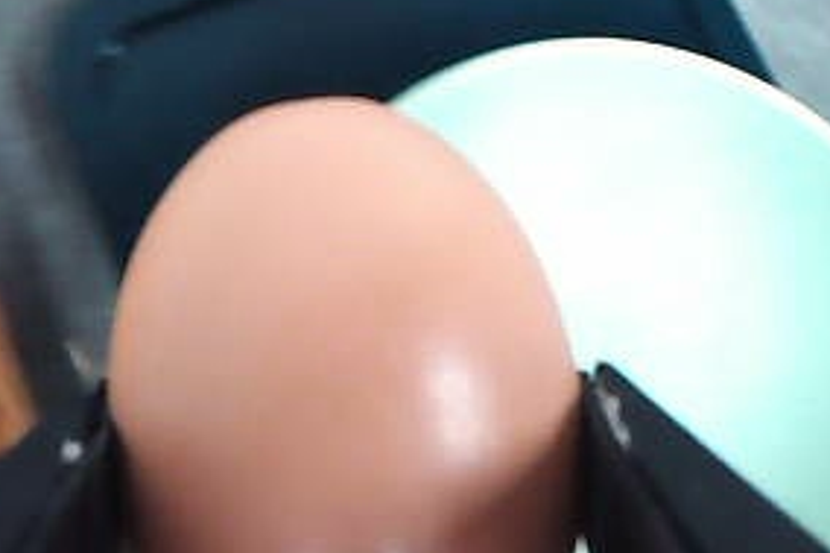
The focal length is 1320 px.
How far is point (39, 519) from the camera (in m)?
0.097
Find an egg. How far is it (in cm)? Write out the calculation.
Pixel: (343, 387)
Edges: (126, 466), (576, 395)
Apparent size = sqrt((576 - 126)^2 + (466 - 395)^2) = 456 px
Actual size ≈ 3.9 cm
Depth = focal length * actual size / apparent size = 1320 * 3.9 / 456 = 11.3 cm
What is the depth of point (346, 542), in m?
0.106
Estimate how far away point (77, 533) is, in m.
0.103
